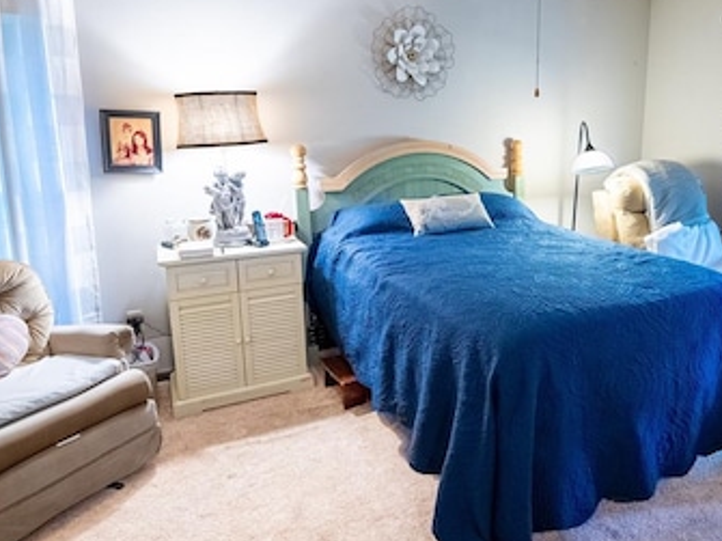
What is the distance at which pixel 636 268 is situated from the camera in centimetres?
243

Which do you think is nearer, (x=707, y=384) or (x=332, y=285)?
(x=707, y=384)

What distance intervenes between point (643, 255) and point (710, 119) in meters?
2.01

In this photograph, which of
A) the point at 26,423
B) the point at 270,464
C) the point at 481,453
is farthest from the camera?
the point at 270,464

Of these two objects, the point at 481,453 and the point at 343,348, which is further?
the point at 343,348

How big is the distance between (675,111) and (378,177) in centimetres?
249

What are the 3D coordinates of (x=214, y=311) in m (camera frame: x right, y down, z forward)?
(-0.71, 0.19, 3.15)

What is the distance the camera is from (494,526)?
195 cm

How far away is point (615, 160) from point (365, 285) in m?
2.84

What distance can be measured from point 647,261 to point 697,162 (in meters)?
2.10

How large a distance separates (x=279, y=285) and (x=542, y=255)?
140 centimetres

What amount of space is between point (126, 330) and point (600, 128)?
3585 millimetres

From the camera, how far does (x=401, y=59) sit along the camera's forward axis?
3.64 metres

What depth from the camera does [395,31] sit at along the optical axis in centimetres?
359

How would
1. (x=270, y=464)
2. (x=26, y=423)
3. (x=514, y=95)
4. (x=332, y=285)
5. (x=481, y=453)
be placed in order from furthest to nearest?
1. (x=514, y=95)
2. (x=332, y=285)
3. (x=270, y=464)
4. (x=26, y=423)
5. (x=481, y=453)

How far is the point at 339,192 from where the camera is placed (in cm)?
365

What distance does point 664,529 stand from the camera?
2058 mm

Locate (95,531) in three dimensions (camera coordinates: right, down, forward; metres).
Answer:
(-0.92, 0.93, 2.39)

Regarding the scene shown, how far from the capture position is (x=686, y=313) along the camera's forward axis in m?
2.04

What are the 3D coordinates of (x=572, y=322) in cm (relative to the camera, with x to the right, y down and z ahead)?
(74, 18, 194)

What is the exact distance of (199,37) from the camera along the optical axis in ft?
10.8

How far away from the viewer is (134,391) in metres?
2.54
